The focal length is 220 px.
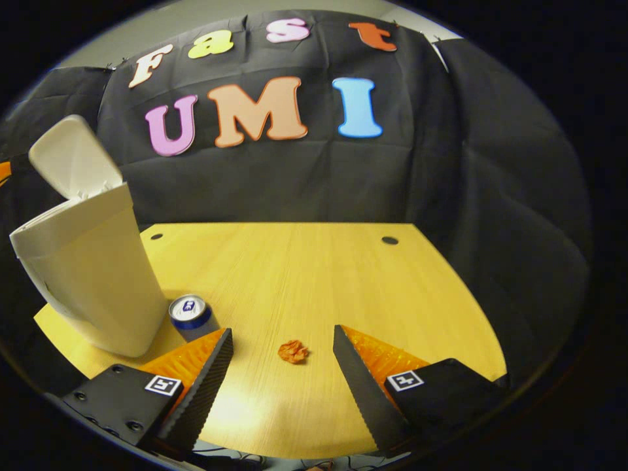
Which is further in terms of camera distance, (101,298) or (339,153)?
(339,153)

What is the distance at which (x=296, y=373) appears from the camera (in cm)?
21.6

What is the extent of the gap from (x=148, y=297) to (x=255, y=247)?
12.72 inches

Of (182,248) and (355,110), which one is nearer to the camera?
(182,248)

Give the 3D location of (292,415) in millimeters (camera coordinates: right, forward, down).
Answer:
(-10, 155, 222)

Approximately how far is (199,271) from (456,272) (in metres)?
0.953

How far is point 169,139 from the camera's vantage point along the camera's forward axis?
67.1cm

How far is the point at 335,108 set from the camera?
0.639 meters

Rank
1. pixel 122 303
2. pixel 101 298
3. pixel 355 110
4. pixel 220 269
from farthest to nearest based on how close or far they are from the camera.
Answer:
1. pixel 355 110
2. pixel 220 269
3. pixel 122 303
4. pixel 101 298

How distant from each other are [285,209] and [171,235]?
1.394 feet

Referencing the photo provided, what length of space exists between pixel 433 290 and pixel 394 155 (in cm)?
54.3

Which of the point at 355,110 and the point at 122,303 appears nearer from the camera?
the point at 122,303

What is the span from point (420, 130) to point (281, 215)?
0.668m

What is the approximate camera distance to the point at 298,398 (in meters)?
0.179

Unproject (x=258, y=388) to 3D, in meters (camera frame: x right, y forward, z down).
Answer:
(-0.057, 0.187, 0.203)

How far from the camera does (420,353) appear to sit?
25.0 cm

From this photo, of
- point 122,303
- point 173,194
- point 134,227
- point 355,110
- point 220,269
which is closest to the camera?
point 122,303

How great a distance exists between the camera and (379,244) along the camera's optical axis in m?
0.601

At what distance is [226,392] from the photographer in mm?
171

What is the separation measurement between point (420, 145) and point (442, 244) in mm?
481

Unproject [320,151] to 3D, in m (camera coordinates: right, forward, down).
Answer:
(0.035, 0.710, -0.335)

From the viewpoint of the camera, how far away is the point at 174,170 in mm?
732

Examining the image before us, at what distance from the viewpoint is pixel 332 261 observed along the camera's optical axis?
496 mm
